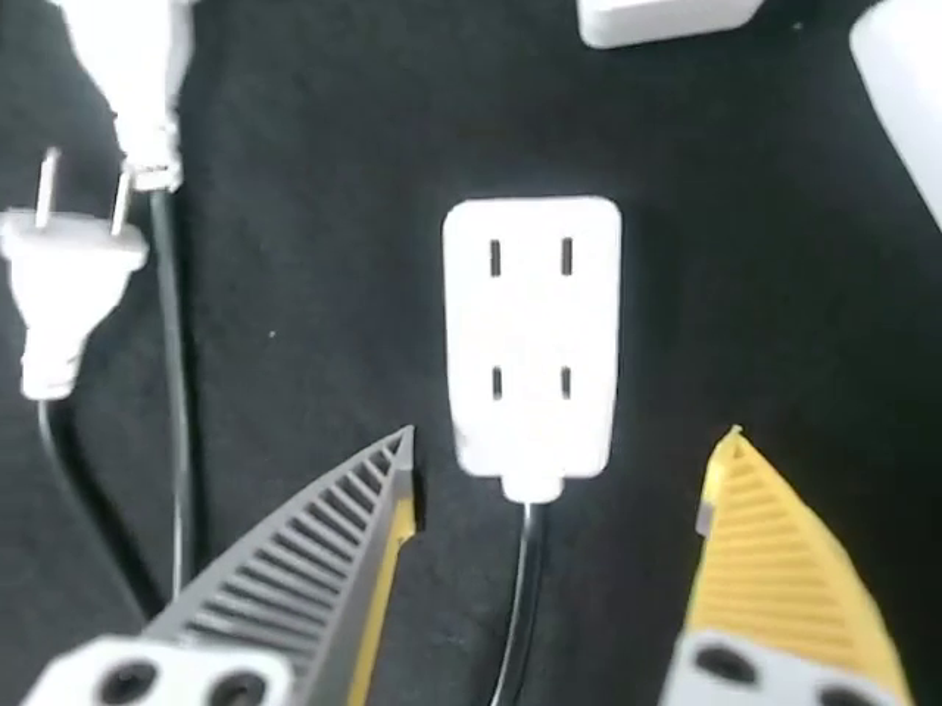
### For the white outlet socket at (530,339), is its width over 7 centimeters?
no

### I want to know how far the loose two-prong plug at (59,287) is from the camera.
13.1 centimeters

### wondering how long the white outlet socket at (530,339) is
5.6 centimeters

### camera to the white outlet socket at (530,339) distance pls
11.6 centimeters

